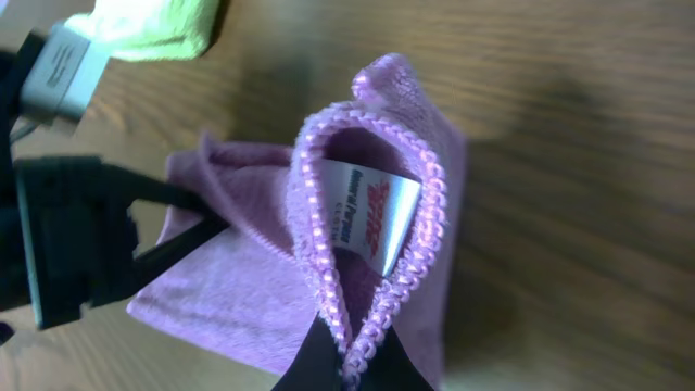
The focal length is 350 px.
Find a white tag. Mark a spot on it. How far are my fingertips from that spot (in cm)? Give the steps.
Where the fingertips would meet: at (343, 323), depth ≈ 9.5 cm
White tag: at (370, 196), depth ≈ 8.8 cm
Ahead = object depth - fingertip depth = 8.8 - 9.5 = -0.7 cm
Right of the fingertips ≈ 0.7 cm
Down from the fingertips ≈ -3.4 cm
Total distance = √(ahead² + right² + down²) = √((-0.7)² + 0.7² + (-3.4)²) = 3.5 cm
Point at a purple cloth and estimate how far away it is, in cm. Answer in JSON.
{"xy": [237, 299], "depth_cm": 20.2}
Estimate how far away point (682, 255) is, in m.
0.128
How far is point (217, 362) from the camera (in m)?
0.208
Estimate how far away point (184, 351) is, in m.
0.222
